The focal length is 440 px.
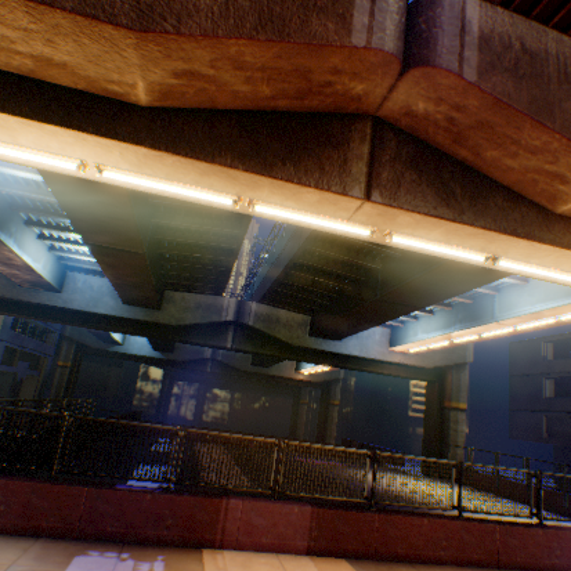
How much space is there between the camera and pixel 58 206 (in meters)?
17.0

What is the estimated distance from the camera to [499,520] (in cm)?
1058

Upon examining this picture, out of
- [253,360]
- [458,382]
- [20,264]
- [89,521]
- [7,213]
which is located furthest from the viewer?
[253,360]

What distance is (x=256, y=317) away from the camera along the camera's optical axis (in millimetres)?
27201

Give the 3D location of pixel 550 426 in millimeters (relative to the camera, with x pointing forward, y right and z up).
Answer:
(34068, 20960, -11124)

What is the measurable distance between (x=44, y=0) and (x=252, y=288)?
27436 mm

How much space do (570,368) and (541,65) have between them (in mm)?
33375

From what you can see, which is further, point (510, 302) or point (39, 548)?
point (510, 302)

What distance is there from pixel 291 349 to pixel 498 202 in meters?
22.0

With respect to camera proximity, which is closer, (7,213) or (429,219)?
(429,219)

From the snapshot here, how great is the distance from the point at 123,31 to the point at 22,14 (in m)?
1.16

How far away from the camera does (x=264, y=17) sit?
223 inches

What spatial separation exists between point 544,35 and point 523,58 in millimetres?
676

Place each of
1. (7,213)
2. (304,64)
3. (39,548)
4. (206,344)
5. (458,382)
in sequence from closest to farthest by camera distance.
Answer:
1. (304,64)
2. (39,548)
3. (7,213)
4. (206,344)
5. (458,382)

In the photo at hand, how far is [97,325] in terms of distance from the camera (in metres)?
26.5

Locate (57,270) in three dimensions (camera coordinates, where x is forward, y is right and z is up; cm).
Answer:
(2384, -1205, 79)

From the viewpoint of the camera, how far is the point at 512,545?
10.2 metres

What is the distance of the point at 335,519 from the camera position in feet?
31.2

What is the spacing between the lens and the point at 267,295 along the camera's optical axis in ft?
84.0

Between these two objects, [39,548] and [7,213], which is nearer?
[39,548]

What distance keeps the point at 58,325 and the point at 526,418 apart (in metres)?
49.6

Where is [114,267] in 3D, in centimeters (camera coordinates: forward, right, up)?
(1865, -710, 73)

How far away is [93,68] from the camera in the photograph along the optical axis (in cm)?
593
